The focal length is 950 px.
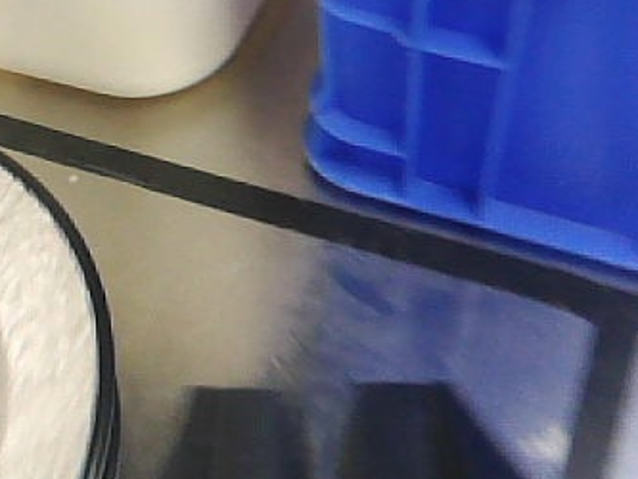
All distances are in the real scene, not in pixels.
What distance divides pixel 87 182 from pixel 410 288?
5.38 inches

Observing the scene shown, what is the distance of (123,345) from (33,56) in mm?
139

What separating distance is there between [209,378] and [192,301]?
3.2cm

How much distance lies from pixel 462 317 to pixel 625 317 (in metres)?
0.058

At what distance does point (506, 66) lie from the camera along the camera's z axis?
0.302 meters

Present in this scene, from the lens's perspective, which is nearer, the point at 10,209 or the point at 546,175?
the point at 10,209

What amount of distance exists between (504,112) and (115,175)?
0.160m

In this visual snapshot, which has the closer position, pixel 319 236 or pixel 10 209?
pixel 10 209

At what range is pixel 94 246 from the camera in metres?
0.362

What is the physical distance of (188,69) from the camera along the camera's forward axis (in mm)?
392

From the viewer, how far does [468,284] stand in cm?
35.2

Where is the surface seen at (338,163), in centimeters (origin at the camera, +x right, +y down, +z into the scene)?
(0.8, -3.0, 37.3)

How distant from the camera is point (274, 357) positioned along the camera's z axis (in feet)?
1.104

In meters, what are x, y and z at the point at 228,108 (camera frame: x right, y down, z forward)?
(-0.039, -0.057, 0.407)

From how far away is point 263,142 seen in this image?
397 mm

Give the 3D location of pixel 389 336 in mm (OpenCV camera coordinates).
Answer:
(25, 35, 339)

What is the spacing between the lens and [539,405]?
32.3cm

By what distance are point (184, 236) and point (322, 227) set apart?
0.176 ft

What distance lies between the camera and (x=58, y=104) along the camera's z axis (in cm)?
41.0

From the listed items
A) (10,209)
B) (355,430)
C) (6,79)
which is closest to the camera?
(355,430)

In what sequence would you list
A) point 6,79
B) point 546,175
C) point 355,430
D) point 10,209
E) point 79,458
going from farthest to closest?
point 6,79 > point 546,175 > point 10,209 > point 79,458 > point 355,430

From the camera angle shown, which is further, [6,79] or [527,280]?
[6,79]

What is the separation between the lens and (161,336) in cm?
34.1
